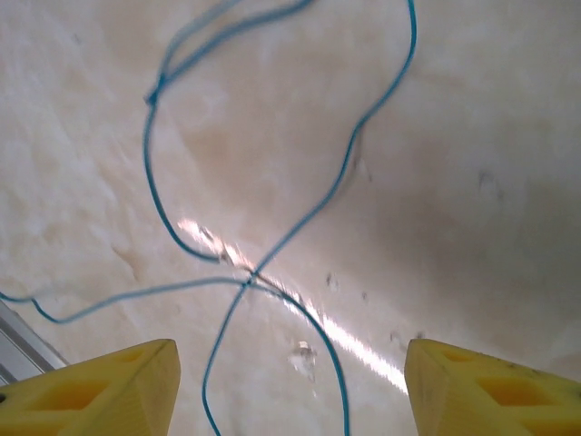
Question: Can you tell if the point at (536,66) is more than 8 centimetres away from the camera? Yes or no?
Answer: yes

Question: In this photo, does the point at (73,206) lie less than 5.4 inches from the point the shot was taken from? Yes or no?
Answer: no

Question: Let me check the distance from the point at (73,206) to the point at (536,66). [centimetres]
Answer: 24.2 centimetres

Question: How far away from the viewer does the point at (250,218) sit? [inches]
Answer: 6.9 inches

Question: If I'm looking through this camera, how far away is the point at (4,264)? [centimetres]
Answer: 23.4 centimetres

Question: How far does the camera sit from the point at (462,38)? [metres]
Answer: 0.142 metres

